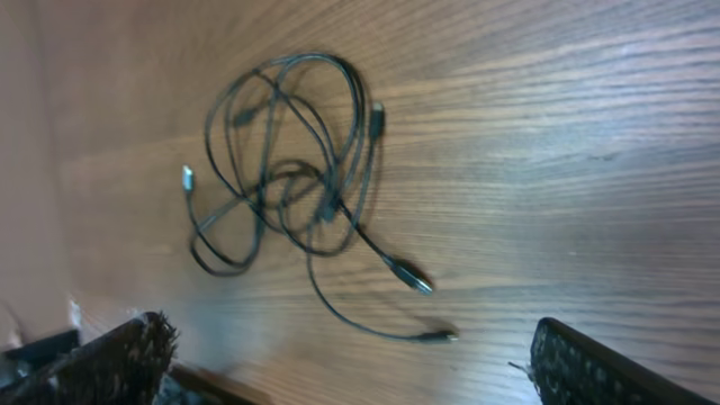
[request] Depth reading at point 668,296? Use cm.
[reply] 22.5
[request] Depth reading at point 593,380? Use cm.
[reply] 7.2
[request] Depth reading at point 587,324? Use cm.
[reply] 25.2
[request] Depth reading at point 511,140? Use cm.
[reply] 26.8
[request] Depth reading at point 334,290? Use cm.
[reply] 38.2
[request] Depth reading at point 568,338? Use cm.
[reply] 8.0
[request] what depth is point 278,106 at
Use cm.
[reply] 40.1
